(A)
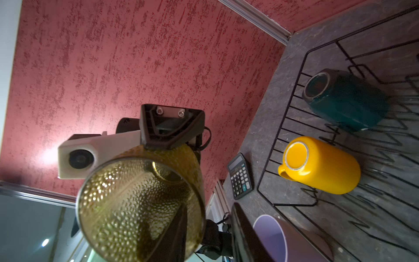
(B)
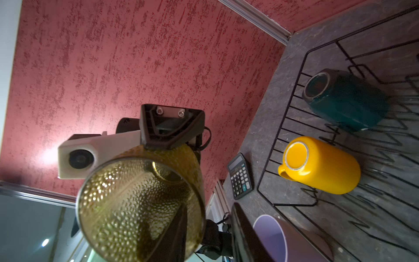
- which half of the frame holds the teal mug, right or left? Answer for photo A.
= right
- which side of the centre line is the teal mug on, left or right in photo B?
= right
